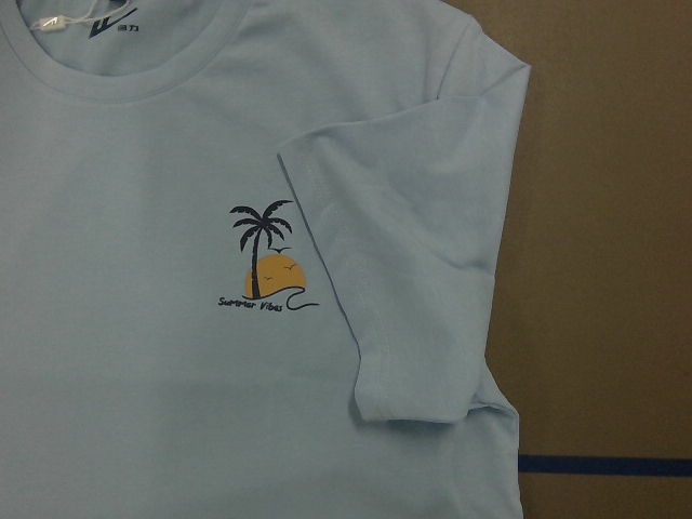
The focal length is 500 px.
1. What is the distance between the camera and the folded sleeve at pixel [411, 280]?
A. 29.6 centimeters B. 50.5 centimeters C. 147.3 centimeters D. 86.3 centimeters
A. 29.6 centimeters
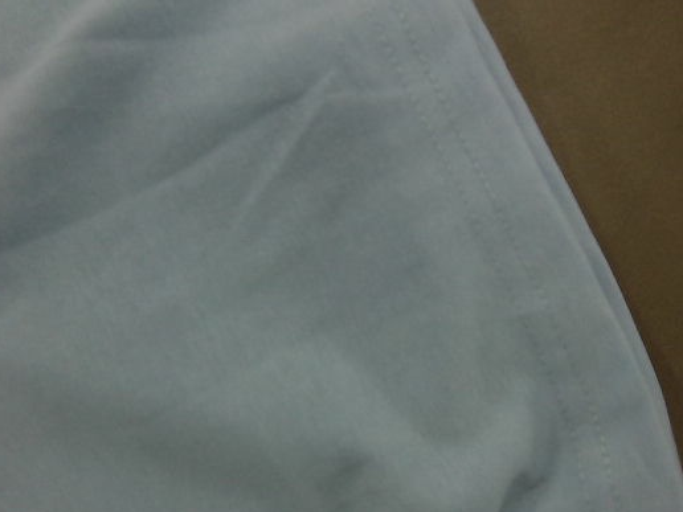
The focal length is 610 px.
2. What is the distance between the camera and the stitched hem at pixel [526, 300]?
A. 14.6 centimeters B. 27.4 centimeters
A. 14.6 centimeters
